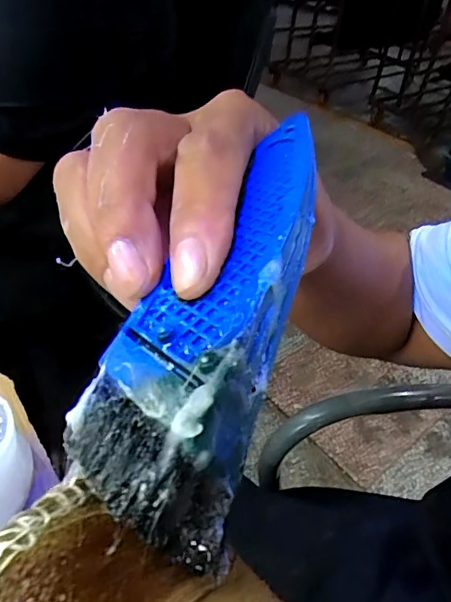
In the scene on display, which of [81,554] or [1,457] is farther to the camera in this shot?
[1,457]

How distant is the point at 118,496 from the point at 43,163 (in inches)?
22.25

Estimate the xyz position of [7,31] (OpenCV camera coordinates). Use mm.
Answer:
(-274, -340, 610)

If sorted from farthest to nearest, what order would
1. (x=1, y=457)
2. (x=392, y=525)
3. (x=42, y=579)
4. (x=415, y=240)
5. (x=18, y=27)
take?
(x=18, y=27), (x=392, y=525), (x=415, y=240), (x=1, y=457), (x=42, y=579)

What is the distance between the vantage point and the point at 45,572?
0.078 meters

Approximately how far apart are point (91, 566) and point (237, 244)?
0.075 m

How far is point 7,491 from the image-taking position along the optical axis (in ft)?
0.983

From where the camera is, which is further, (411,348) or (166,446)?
(411,348)

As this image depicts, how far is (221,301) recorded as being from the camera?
11.3 cm

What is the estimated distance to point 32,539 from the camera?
0.081 m

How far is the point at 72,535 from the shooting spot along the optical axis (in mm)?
83

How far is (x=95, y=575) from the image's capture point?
0.261 ft

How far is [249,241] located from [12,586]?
0.084 meters

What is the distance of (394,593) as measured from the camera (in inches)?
14.99

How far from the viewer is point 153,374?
0.102m

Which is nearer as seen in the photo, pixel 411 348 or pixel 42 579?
pixel 42 579

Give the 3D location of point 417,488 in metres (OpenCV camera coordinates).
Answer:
(0.451, 0.438, 1.150)

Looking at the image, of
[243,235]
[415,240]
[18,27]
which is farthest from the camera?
[18,27]

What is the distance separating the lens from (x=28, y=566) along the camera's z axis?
78 millimetres

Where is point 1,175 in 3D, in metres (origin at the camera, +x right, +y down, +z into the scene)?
(-0.239, -0.135, 0.526)

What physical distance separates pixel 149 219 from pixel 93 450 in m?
0.057

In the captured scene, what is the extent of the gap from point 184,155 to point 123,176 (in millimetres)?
17

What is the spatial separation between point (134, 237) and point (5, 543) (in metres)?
0.068
